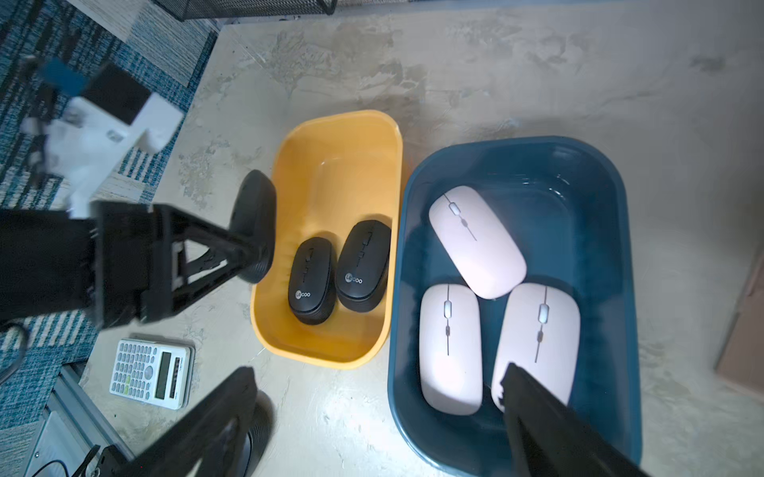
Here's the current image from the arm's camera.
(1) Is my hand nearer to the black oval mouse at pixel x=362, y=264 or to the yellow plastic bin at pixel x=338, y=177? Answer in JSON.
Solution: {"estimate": "black oval mouse"}
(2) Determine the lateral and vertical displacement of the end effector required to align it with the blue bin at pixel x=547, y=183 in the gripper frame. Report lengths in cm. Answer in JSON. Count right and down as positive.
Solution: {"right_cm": 16, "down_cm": -2}
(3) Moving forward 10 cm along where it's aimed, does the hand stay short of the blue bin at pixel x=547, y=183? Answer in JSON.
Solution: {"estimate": true}
